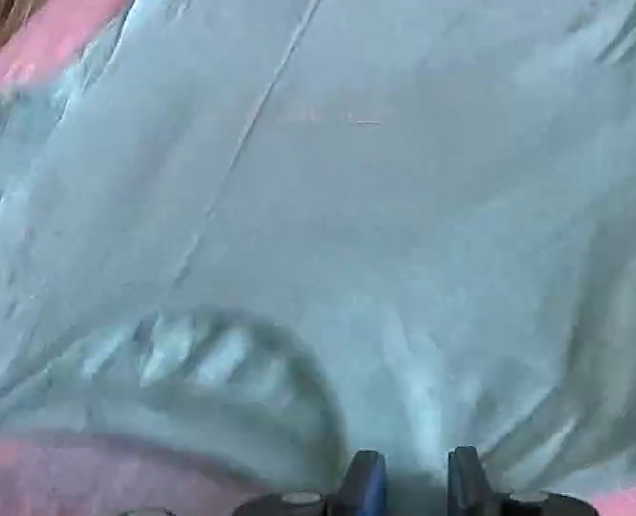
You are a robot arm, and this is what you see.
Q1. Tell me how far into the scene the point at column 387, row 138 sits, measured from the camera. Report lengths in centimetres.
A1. The depth is 25.7 cm.

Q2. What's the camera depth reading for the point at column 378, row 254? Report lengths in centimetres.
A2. 22.0 cm, roughly.

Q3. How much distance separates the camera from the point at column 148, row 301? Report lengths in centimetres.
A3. Estimated at 24.7 cm.

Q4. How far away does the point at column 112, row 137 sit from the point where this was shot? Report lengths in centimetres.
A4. Depth: 33.6 cm.

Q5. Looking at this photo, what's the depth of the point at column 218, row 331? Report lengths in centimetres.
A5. Estimated at 22.3 cm.

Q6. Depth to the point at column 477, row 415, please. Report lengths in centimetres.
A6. The depth is 17.1 cm.

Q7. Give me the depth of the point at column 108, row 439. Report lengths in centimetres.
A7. About 21.3 cm.

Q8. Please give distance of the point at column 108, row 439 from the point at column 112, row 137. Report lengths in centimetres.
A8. Best guess: 17.2 cm.

